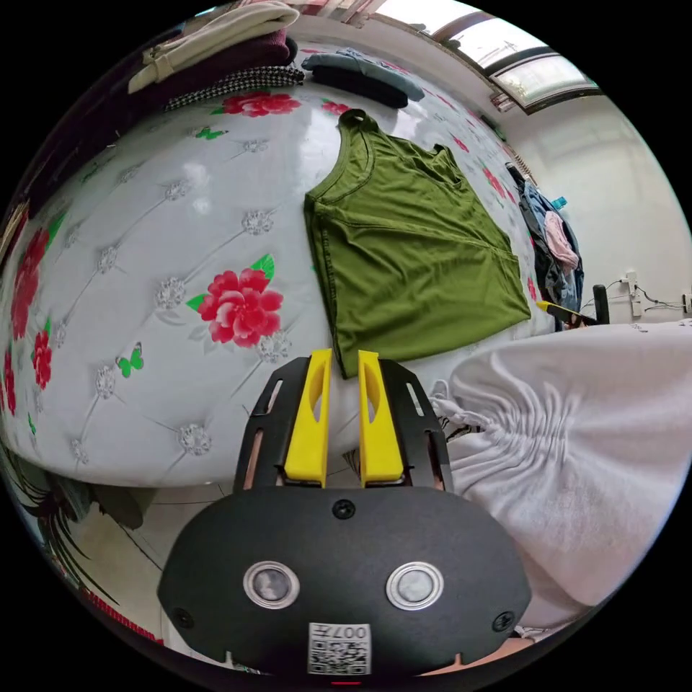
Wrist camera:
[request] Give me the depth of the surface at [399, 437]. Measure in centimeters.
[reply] approx. 7.2 cm
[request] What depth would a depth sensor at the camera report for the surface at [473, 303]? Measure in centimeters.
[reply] approx. 27.9 cm
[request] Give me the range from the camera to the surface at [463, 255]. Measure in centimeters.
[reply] approx. 27.9 cm
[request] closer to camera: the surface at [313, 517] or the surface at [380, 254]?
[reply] the surface at [313, 517]
